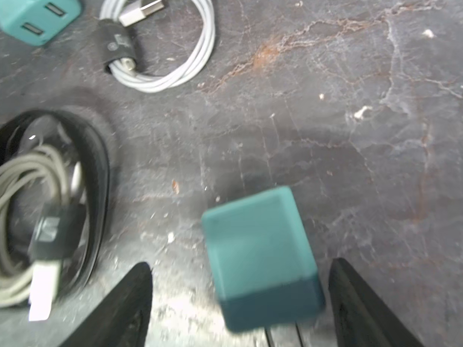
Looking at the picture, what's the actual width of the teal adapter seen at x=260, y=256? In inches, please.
approx. 1.6 in
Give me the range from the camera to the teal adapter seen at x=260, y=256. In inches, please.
approx. 3.9 in
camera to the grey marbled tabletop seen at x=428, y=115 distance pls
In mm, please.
approx. 117 mm
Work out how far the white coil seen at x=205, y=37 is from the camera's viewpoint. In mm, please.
approx. 135 mm
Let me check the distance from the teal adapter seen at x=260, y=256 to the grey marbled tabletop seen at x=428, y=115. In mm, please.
approx. 98 mm
